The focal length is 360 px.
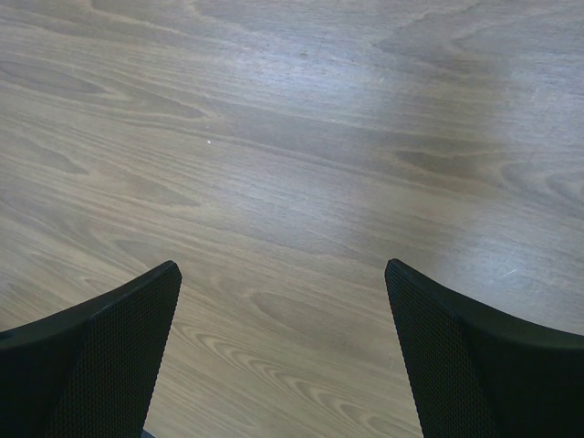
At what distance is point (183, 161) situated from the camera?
288mm

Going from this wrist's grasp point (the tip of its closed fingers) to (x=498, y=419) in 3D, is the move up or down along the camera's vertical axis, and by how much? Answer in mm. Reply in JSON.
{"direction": "down", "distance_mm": 19}

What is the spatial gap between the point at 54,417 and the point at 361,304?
0.688ft

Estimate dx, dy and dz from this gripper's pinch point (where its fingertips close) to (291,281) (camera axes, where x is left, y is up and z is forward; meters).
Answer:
(-0.003, -0.027, 0.129)

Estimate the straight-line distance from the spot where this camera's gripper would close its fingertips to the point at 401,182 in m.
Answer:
0.11

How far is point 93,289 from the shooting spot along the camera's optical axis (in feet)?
1.30

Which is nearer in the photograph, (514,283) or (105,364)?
(105,364)

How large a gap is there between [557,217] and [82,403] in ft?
0.74

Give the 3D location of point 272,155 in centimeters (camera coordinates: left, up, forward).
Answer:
(1.5, 4.6, 25.4)

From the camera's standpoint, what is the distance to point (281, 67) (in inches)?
9.13

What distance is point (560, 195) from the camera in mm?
189

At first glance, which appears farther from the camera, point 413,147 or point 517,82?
point 413,147

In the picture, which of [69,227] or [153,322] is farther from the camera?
[69,227]

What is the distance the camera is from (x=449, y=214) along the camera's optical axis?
215 millimetres

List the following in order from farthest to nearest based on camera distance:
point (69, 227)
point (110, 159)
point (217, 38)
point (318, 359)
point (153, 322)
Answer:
point (69, 227) > point (110, 159) > point (318, 359) > point (217, 38) > point (153, 322)

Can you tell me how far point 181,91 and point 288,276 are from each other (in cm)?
16.2

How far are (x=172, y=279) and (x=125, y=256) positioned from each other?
245mm

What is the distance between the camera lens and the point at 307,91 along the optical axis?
23.0 centimetres

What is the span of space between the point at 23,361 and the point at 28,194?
41.6cm

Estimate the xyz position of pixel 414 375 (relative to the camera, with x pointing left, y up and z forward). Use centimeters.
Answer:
(-4.0, -5.0, 11.7)

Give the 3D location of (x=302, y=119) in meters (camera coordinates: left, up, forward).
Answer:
(-0.006, 0.067, 0.237)

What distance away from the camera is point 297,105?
0.23 meters

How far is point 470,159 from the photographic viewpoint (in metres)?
0.20

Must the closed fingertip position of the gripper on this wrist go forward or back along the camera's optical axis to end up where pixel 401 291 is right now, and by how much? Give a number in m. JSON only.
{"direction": "back", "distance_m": 0.018}

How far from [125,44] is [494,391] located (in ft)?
1.05

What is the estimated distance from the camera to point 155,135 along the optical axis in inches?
11.54

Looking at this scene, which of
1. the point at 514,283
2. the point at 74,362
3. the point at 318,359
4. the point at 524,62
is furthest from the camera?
the point at 318,359
